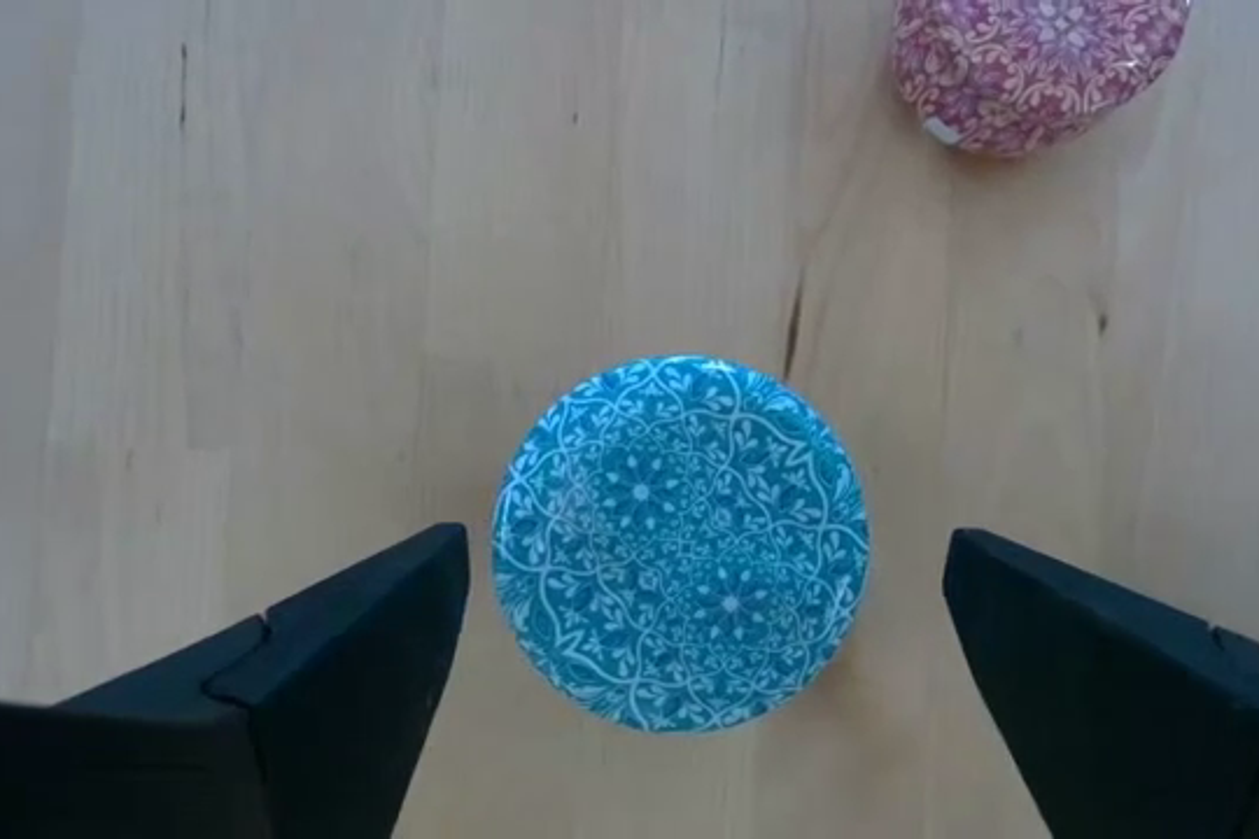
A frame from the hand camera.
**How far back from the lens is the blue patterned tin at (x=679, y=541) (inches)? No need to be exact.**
5 inches.

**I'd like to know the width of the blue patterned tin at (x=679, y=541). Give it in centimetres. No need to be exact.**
6 centimetres.

